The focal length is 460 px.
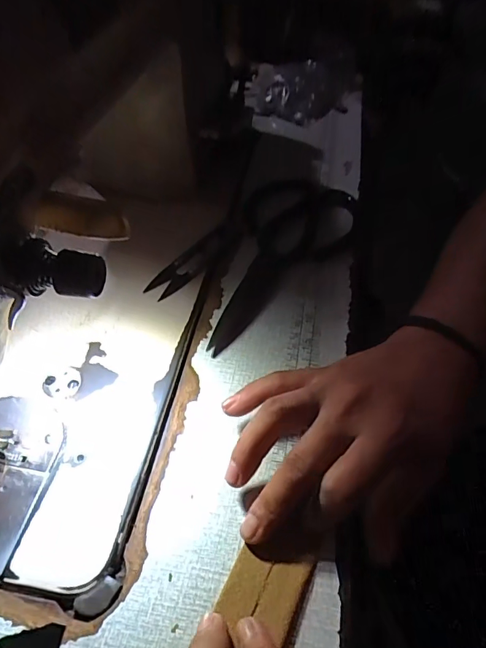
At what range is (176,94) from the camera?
1.203 feet

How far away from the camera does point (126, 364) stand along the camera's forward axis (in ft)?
1.025

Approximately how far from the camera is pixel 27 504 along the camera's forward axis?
0.248 metres

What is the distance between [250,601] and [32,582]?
0.107 m

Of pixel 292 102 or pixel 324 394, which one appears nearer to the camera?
pixel 324 394

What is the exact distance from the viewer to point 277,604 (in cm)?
21.9

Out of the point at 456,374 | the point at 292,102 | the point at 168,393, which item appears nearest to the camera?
the point at 456,374

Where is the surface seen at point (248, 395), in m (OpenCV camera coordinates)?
(0.003, 0.042, 0.266)

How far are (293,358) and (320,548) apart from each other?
4.89 inches

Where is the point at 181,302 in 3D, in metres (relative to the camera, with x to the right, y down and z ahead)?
(-0.047, -0.016, 0.349)

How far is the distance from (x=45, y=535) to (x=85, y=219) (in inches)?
6.41

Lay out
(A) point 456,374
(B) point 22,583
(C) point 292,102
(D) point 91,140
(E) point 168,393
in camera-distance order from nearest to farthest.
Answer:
1. (B) point 22,583
2. (A) point 456,374
3. (E) point 168,393
4. (D) point 91,140
5. (C) point 292,102

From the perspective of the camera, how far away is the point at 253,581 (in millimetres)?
227

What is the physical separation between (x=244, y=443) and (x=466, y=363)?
0.138m

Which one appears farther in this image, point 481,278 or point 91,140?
point 91,140

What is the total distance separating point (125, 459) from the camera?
0.269m

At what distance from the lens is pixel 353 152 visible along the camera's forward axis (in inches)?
19.85

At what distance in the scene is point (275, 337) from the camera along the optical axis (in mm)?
330

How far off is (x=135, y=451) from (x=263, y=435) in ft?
0.276

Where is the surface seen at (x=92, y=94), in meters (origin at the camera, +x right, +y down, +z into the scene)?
(-0.132, -0.201, 0.400)

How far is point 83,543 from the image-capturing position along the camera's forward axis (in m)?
0.235

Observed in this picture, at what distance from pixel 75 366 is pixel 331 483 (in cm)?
18.8

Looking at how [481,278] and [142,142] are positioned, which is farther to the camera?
[142,142]
